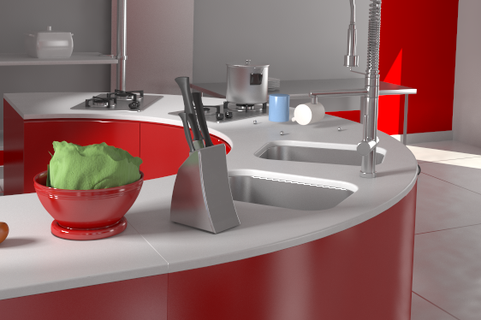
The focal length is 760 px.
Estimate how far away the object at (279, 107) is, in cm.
297.6
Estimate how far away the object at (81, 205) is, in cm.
164.9
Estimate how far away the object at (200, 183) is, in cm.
171.0
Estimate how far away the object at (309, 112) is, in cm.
292.7
